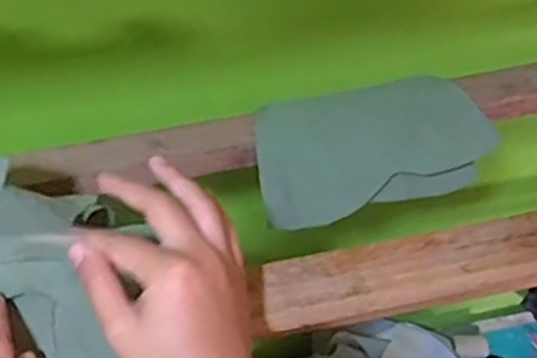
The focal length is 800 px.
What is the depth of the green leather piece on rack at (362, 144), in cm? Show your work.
Endpoints: (258, 177), (498, 131)
True size ≈ 17.9 cm
Size in the image = √((498 − 258)² + (177 − 131)²) = 244 px
Depth = focal length × true size ÷ size in the image = 800 × 17.9 ÷ 244 = 58.7 cm
